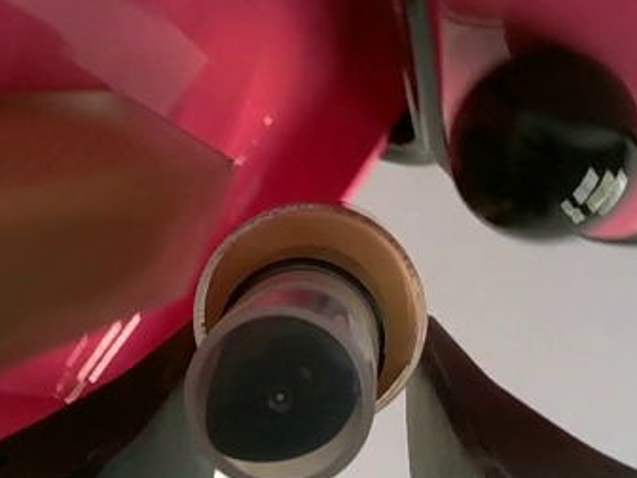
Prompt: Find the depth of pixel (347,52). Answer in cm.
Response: Its depth is about 20.8 cm.

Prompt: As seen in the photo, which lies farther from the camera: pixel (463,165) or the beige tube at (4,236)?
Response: Pixel (463,165), by depth.

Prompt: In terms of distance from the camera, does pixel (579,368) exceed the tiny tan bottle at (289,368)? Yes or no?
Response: Yes

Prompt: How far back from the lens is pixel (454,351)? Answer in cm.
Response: I'd say 11.0 cm.

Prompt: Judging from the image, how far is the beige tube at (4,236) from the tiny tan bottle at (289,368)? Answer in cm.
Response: Approximately 4.1 cm.

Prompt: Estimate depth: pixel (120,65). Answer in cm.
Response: It's 13.9 cm away.

